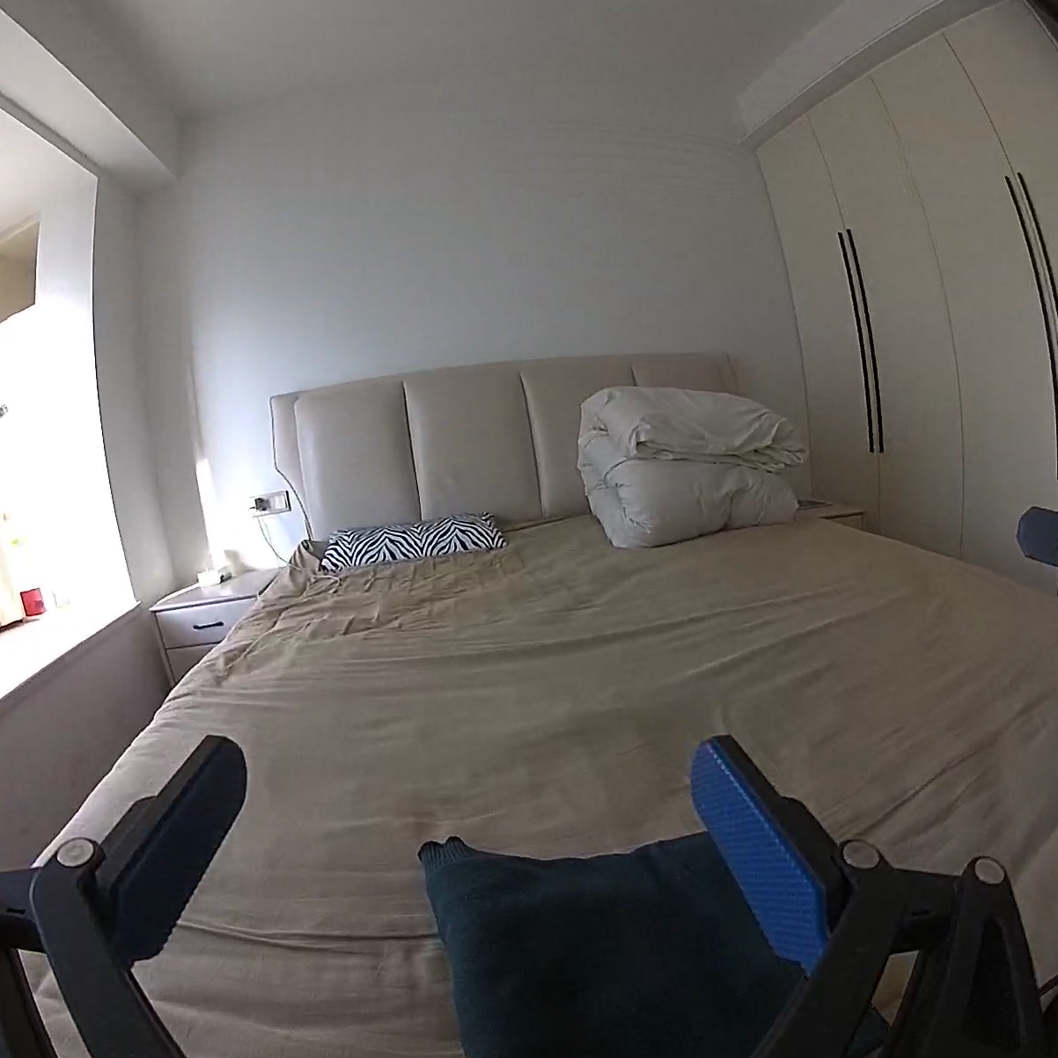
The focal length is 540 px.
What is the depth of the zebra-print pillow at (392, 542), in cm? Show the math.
Real span: about 59.5 cm
Endpoints: (323, 553), (498, 527)
Apparent span = sqrt((498 - 323)^2 + (553 - 527)^2) = 177 px
Depth = focal length * real span / apparent span = 540 * 59.5 / 177 = 181.5 cm
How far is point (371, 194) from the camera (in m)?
1.963
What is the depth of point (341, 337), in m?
2.128
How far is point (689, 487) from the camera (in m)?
1.447
